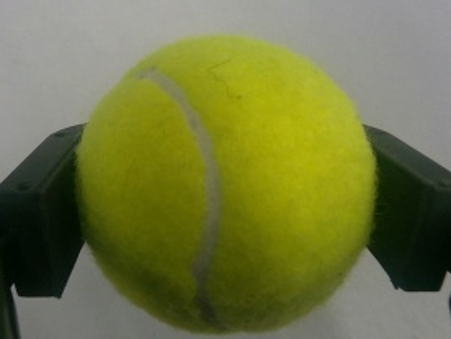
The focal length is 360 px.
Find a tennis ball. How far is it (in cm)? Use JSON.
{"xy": [226, 158], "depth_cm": 6.4}
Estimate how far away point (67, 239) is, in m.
0.082
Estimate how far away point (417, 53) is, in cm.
14.7
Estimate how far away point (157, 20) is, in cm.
14.9
